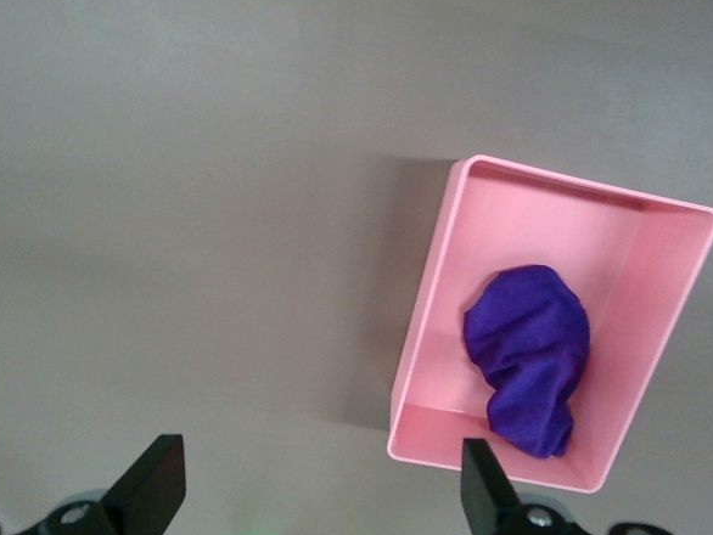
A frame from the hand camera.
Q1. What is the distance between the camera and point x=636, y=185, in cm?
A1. Depth: 50.9 cm.

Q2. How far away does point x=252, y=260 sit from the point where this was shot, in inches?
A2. About 21.1 in.

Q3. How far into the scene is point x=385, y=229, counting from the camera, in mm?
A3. Somewhere near 525 mm.

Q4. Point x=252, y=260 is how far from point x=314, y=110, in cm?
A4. Around 17.8 cm.

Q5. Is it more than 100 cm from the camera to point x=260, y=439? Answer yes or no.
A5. no

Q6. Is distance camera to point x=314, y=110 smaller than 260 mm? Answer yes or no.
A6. no

